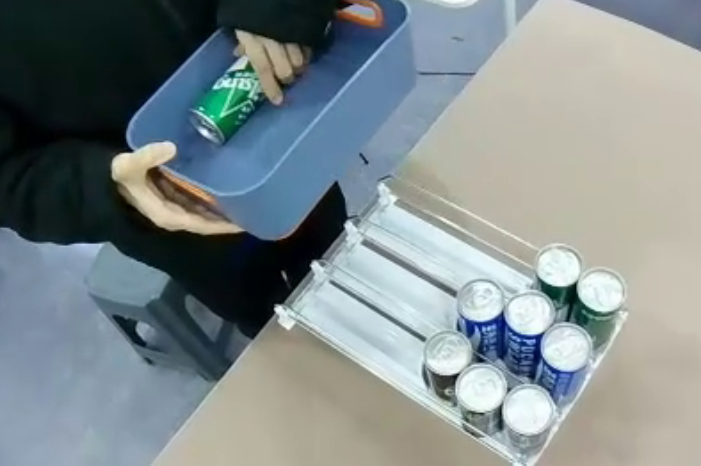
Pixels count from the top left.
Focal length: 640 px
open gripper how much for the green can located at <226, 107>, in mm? about 50 mm
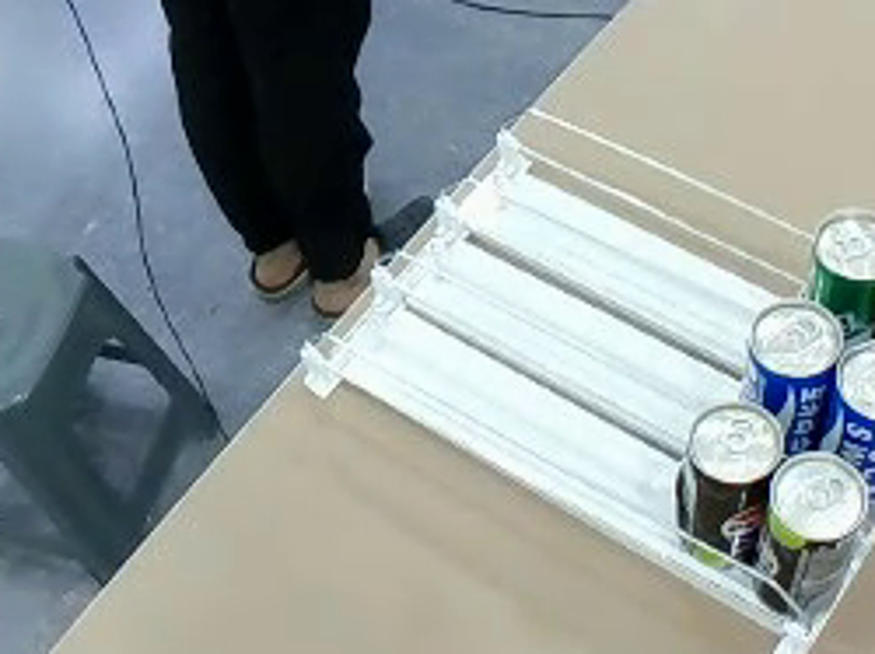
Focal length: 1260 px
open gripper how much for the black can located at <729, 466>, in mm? about 49 mm
